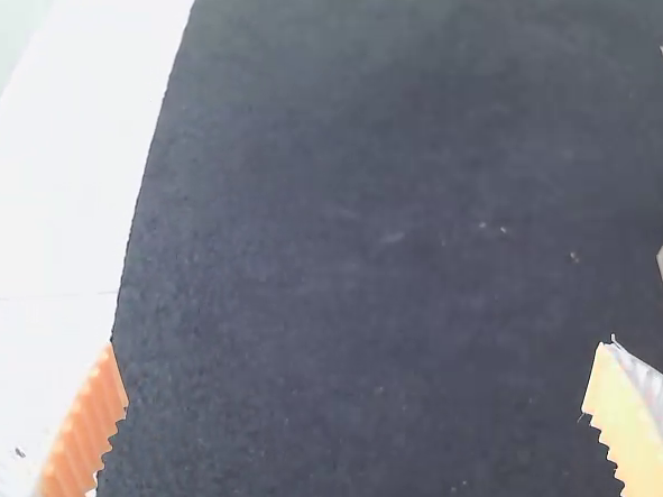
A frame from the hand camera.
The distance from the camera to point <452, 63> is 586 millimeters.
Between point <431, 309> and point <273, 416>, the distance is 134 millimeters.
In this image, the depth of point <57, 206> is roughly 548 millimeters.
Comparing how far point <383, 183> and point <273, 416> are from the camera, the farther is point <383, 183>.
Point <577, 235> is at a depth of 457 millimeters.
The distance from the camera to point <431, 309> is 433 millimeters.
